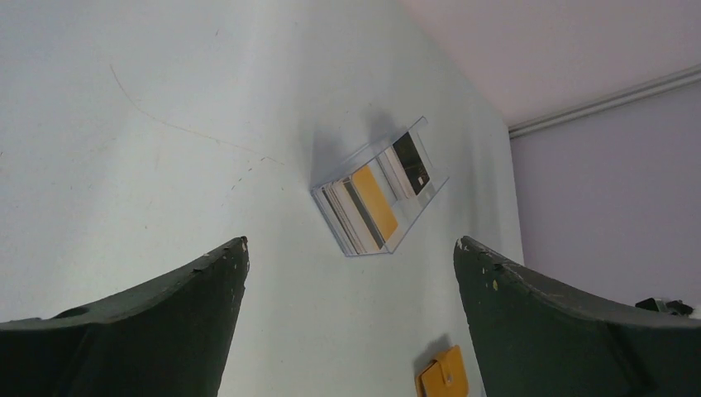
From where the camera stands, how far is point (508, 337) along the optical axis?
0.314 ft

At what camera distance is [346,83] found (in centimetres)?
46.1

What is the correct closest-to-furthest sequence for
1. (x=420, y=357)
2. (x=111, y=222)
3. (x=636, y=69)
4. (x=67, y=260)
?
(x=67, y=260)
(x=111, y=222)
(x=420, y=357)
(x=636, y=69)

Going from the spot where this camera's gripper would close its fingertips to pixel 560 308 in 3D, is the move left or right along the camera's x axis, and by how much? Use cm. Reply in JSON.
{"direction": "right", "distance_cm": 4.5}

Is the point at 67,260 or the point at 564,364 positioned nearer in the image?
the point at 564,364

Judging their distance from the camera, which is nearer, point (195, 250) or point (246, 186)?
point (195, 250)

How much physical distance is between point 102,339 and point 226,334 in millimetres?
65

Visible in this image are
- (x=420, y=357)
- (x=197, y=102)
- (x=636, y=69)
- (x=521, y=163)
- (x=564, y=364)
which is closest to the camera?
(x=564, y=364)

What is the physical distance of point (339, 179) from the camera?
37.2cm

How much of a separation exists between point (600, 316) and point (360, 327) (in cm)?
35.3

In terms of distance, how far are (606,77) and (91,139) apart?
0.965 meters

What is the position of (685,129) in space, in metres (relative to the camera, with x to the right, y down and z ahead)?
(0.716, -0.150, 0.758)

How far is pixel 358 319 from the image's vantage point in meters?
0.396

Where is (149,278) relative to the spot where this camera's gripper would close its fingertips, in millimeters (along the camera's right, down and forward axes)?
(-142, 37, 99)

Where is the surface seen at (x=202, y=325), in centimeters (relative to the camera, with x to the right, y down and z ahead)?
(-4.4, 3.7, 10.4)

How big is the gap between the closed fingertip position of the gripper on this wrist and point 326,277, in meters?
0.232

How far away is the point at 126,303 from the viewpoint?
7.9 cm

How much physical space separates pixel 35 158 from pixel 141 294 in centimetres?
19.9

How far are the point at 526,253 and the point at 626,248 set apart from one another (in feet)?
0.682

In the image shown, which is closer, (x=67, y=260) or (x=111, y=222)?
(x=67, y=260)

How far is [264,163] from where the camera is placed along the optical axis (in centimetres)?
34.1

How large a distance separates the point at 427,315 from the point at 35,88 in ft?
1.551

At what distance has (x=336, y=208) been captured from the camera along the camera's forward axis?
381mm

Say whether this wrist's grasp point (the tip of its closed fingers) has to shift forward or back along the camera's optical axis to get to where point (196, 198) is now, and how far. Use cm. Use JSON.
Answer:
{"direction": "forward", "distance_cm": 13.5}

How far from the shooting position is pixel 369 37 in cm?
52.2

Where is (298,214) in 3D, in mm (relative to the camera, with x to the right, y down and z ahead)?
(-55, 16, 360)

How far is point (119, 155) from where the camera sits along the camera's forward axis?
0.249 m
